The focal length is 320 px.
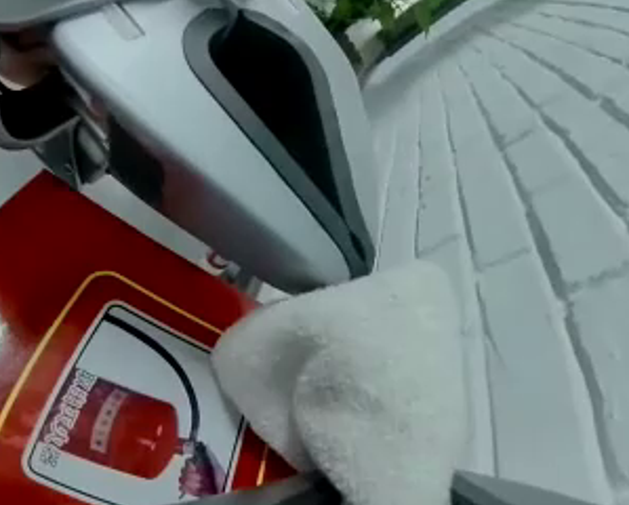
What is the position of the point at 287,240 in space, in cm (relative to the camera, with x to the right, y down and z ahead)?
(-0.6, -0.3, 7.8)

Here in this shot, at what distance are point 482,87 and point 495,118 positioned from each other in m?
0.179

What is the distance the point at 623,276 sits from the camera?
0.130 metres

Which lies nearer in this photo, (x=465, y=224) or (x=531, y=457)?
(x=531, y=457)

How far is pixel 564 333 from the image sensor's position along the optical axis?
0.142m

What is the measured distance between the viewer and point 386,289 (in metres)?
0.095

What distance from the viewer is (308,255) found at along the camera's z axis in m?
0.080

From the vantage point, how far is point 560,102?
0.296 metres

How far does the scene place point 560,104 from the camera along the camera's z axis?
29.3 centimetres

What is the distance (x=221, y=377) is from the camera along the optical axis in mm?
102

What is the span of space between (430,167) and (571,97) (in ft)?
0.703

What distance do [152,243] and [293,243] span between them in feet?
0.233

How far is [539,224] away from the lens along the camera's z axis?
212mm

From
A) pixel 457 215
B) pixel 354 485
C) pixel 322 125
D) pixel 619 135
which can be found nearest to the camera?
pixel 354 485

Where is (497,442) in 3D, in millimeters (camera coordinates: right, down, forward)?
(98, 105, 135)

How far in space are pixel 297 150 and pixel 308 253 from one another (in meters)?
0.040

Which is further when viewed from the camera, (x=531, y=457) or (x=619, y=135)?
(x=619, y=135)
